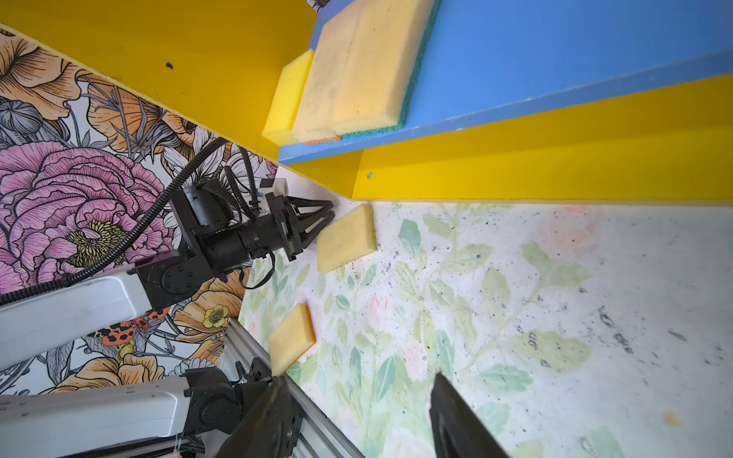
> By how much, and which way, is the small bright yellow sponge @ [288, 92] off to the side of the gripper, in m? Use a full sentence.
With respect to the gripper tips, the lateral displacement of the small bright yellow sponge @ [288, 92] is 0.074 meters to the left.
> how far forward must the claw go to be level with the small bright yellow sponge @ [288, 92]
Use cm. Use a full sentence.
The approach-axis offset between the TCP and the small bright yellow sponge @ [288, 92] is 25.9 centimeters.
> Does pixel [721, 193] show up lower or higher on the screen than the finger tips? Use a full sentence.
In the 2D image, pixel [721, 193] appears higher than the finger tips.
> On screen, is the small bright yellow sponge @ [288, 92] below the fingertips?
No.
